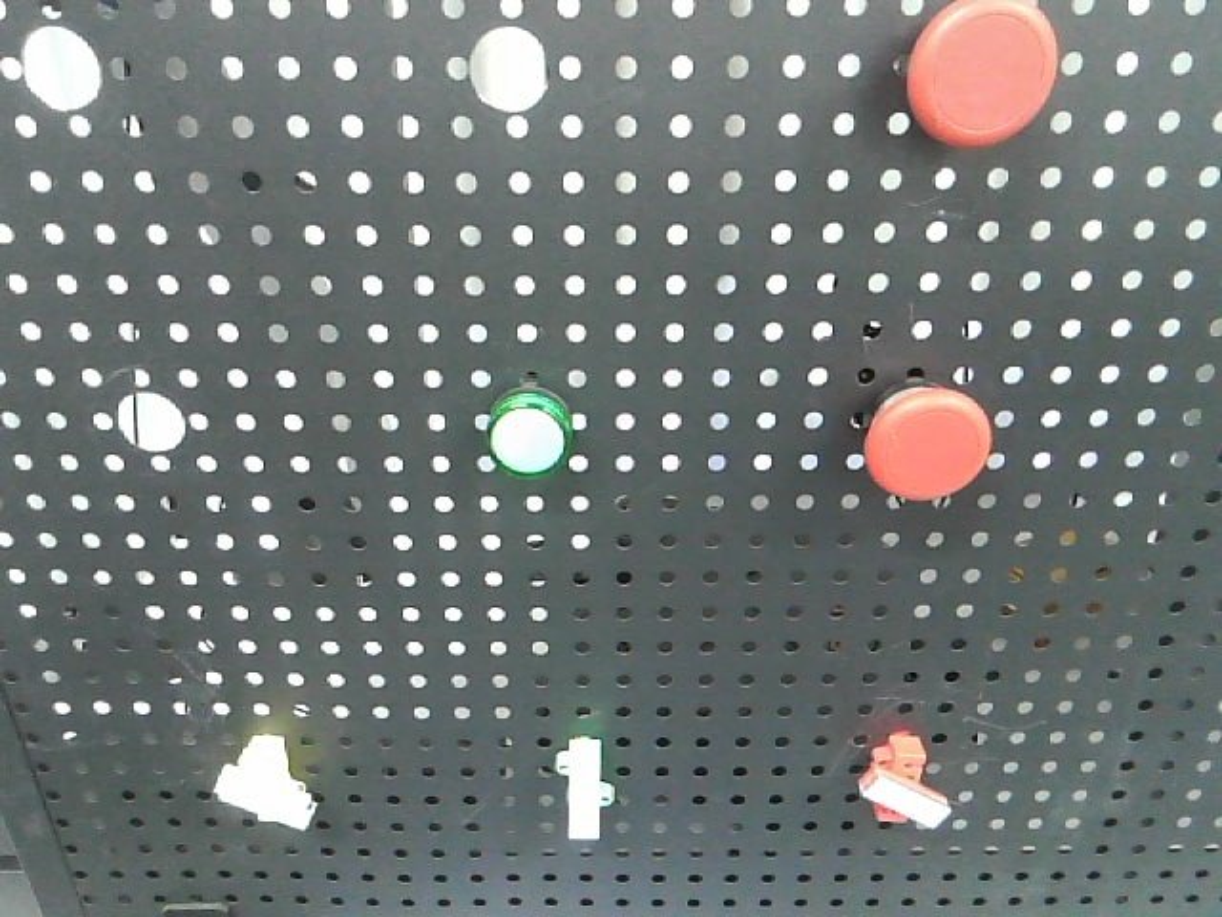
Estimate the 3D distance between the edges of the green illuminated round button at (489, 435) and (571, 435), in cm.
2.6
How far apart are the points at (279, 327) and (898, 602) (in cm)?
23.8
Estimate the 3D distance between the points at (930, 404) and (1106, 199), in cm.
8.1
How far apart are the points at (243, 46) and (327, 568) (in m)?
0.173
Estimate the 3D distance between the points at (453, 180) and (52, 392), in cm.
15.5
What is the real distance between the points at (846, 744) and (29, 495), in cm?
32.0
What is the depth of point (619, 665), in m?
0.360
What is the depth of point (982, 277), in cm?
29.6
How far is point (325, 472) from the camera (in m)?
0.322
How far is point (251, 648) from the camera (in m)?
0.361
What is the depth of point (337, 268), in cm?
29.2
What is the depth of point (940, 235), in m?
0.290
